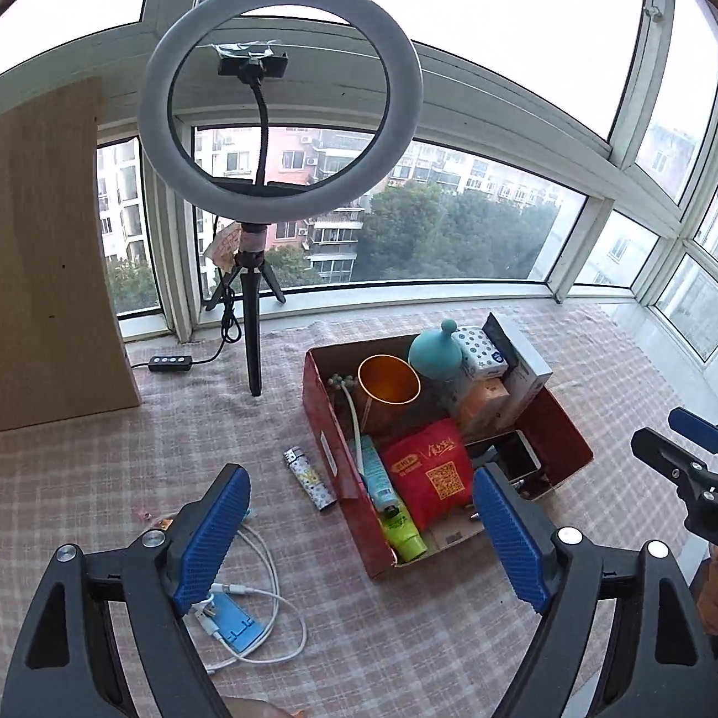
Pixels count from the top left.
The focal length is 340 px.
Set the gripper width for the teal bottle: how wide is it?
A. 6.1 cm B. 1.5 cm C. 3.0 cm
A
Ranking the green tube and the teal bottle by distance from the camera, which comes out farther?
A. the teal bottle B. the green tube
A
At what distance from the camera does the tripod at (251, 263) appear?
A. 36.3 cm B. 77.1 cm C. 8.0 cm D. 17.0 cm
A
